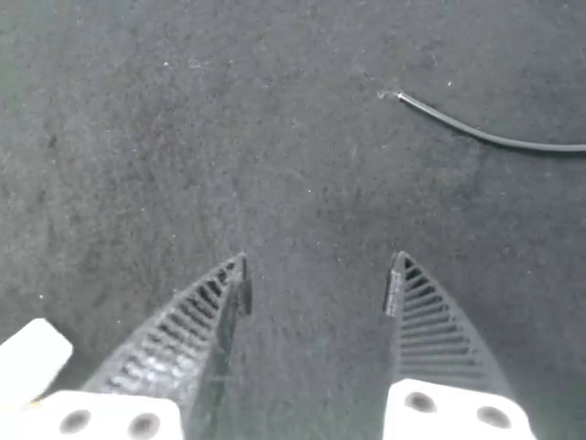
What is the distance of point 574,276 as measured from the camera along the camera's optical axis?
0.474 ft

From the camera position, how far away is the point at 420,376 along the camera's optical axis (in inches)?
3.36

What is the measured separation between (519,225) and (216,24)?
0.494 feet

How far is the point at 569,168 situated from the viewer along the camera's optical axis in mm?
150

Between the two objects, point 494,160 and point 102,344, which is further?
point 102,344

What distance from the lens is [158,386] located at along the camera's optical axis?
8.2cm

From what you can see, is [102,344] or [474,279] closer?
[474,279]

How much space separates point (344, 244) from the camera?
16.2 cm

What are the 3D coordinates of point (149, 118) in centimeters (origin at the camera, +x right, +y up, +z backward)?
(-6.2, 4.2, -18.7)

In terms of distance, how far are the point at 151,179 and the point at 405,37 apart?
12.2 centimetres

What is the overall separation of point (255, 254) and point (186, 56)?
0.095 m

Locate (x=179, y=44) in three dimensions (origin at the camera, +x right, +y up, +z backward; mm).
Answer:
(-49, 77, -189)

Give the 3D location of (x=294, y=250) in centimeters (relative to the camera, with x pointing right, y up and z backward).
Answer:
(0.3, -1.5, -16.6)

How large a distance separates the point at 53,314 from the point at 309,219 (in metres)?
0.120

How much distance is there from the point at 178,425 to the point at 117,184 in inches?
5.31

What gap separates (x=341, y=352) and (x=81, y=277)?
0.116 metres

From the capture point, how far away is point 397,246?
15.8 centimetres

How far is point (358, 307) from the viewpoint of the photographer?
157 millimetres

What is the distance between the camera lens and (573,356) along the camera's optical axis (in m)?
0.141

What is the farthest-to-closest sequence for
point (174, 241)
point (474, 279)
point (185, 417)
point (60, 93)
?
point (60, 93) > point (174, 241) > point (474, 279) > point (185, 417)

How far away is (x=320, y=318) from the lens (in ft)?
0.524

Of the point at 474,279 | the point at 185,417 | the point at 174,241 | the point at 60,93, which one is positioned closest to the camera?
the point at 185,417

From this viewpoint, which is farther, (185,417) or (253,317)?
(253,317)
